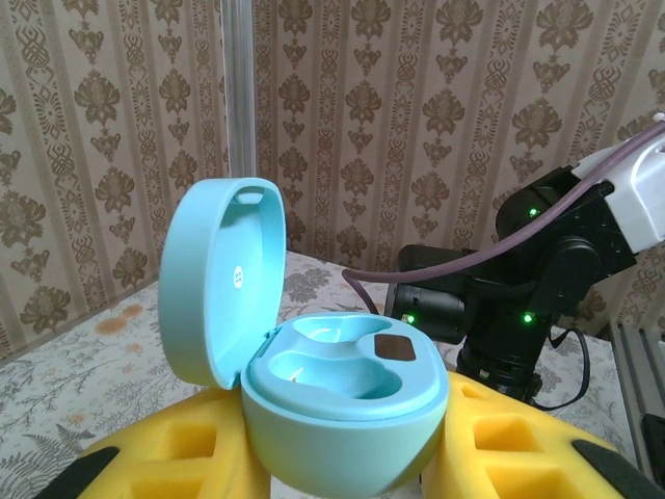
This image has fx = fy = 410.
Operator: The cyan charging case at 343,416 — depth, in cm?
Robot: 6.2
Operator: Which one is more distant from the lens: the surface at 50,226 or the surface at 360,444?
Robot: surface at 50,226
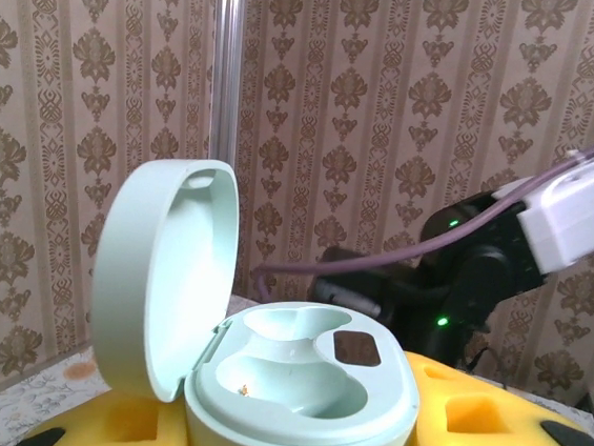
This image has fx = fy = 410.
Operator: The open case at 301,386 — depth, in cm?
Robot: 7.1
Operator: Which one is more distant from the lens: the surface at 195,299 or the surface at 321,406?
Robot: surface at 195,299
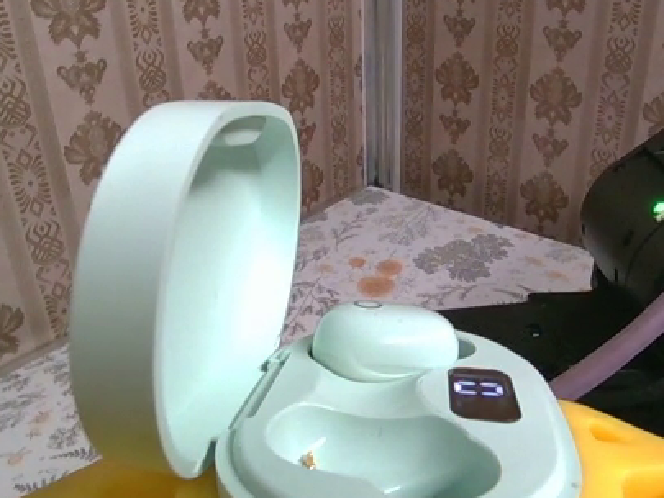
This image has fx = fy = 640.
Operator: The surface at 125,45 — depth, in cm?
Robot: 62.1
Operator: Which one is more distant from the lens: the seated earbud at 384,341 or the surface at 469,27?
Robot: surface at 469,27
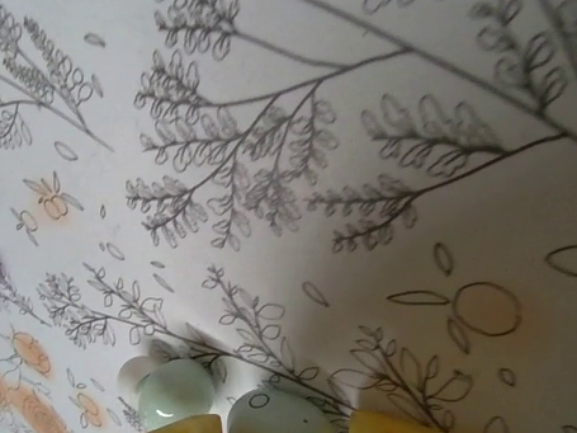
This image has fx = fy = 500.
Operator: The surface at 497,207 — depth, in cm?
Robot: 6.4
